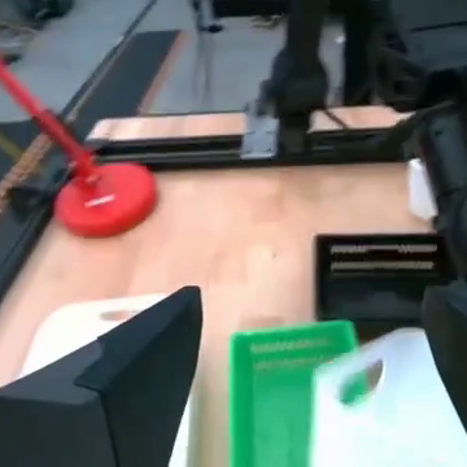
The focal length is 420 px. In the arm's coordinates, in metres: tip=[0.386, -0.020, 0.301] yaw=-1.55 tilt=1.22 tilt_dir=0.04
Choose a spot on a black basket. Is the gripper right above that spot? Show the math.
Black basket: pixel (382, 263)
Where the gripper would land: below the picture
Offset right in the picture ≈ 0.099 m
Offset up in the picture ≈ 0.283 m
Picture right, in the arm's axes = (cos(yaw), sin(yaw)) = (cos(-1.55), sin(-1.55)) = (0.021, -1.000)
Picture up, in the arm's axes = (-sin(yaw), cos(yaw)) = (1.000, 0.021)
Move = offset right × picture right + offset up × picture up = 0.099 × (0.021, -1.000) + 0.283 × (1.000, 0.021) = (0.285, -0.093) m
Target = tip + move = (0.386, -0.020) + (0.285, -0.093) = (0.671, -0.113) m
Distance to move = √(0.285² + (-0.093)²) = 0.300 m
Lined up (within 0.02 m)? 0.300 ≥ 0.02, so no
